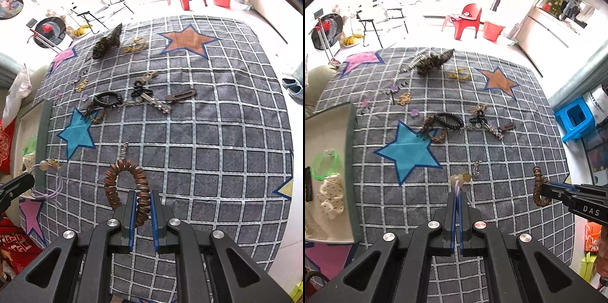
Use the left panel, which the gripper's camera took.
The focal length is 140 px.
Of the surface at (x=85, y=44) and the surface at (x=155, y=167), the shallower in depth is the surface at (x=155, y=167).
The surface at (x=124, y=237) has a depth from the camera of 6.7 centimetres.
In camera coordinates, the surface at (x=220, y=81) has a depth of 22.2 centimetres.
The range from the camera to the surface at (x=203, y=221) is 19.2 centimetres.
